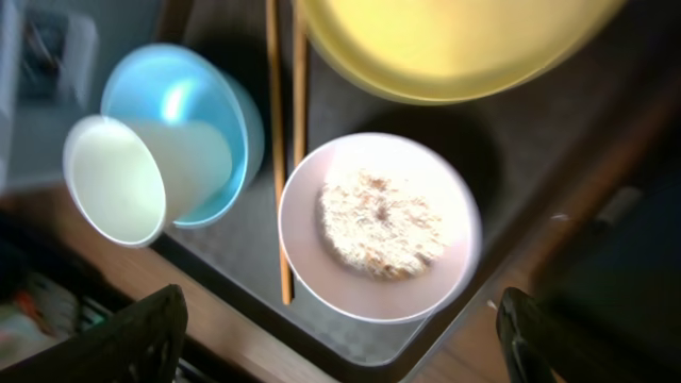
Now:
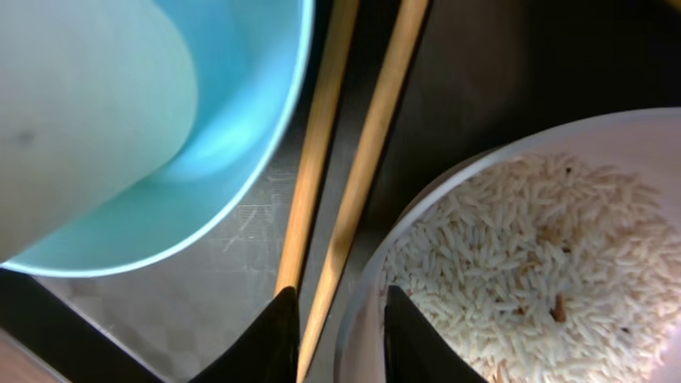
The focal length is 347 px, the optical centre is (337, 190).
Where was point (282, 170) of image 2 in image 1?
[270, 180]
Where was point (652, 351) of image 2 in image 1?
[449, 234]
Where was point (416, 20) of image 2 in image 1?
[303, 108]
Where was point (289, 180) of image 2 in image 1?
[274, 184]
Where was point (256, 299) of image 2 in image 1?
[273, 242]
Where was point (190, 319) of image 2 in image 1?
[248, 258]
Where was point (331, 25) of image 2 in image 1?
[272, 118]
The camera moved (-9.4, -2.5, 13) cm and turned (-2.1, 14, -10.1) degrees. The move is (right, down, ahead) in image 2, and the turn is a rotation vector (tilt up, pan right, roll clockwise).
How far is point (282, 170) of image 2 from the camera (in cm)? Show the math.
In image 1: (270, 180)
Lens distortion: small
With the camera's turn undone = (270, 180) rotated by (2.1, -14, 10.1) degrees = (180, 145)
Shift in x = 180 - 282 = -102 px
Pixels from centre = 180 - 337 = -157 px
Depth = (focal length * move right - pixels from centre * move ahead) / shift = (347 * (-9.4) - (-157) * 13) / (-102) = (-3261.8 - (-2041)) / (-102) = -1220.8 / (-102) = 12.0 cm
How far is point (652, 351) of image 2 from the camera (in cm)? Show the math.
In image 1: (449, 234)
Lens distortion: small
With the camera's turn undone = (449, 234) rotated by (2.1, -14, 10.1) degrees = (353, 230)
Shift in x = 353 - 652 = -299 px
Pixels from centre = 353 - 337 = 16 px
Depth = (focal length * move right - pixels from centre * move ahead) / shift = (347 * (-9.4) - 16 * 13) / (-299) = (-3261.8 - 208) / (-299) = -3469.8 / (-299) = 11.6 cm
